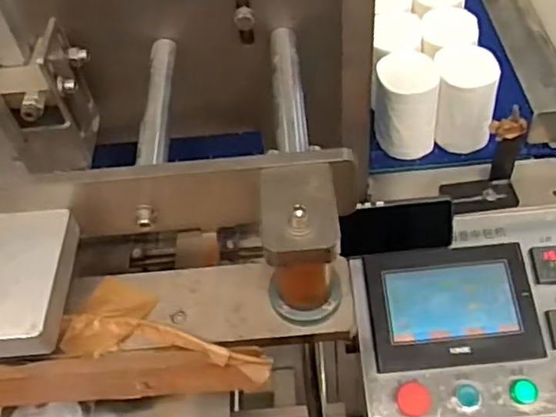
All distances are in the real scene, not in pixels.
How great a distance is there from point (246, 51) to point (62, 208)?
247mm

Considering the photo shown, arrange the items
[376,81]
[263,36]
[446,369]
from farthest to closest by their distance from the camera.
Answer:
[376,81], [446,369], [263,36]

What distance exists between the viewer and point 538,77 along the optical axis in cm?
98.2

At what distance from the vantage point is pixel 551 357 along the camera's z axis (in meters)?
0.751

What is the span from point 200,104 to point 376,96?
1.001ft

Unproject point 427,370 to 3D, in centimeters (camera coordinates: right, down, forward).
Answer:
(18.3, 19.5, 75.3)

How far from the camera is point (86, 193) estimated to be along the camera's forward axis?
1.508 ft

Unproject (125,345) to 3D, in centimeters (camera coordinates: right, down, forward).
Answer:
(-10.8, 9.7, 44.9)

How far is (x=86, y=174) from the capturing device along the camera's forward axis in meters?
0.449

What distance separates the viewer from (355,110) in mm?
675

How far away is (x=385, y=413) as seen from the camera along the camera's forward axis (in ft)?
2.458

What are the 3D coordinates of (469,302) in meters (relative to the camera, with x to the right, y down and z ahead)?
(0.242, 0.117, 0.772)

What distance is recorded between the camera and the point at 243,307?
0.464 metres

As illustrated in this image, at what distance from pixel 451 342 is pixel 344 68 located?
370 millimetres

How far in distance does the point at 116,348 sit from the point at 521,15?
960mm

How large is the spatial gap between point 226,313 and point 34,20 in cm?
32.6

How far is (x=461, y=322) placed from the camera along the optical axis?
30.17 inches

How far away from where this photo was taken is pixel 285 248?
38.5 centimetres

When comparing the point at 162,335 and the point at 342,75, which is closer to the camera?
the point at 162,335

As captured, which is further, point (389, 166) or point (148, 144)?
point (389, 166)

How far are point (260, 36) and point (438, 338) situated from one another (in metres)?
0.428

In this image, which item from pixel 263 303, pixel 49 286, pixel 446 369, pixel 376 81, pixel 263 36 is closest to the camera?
pixel 49 286
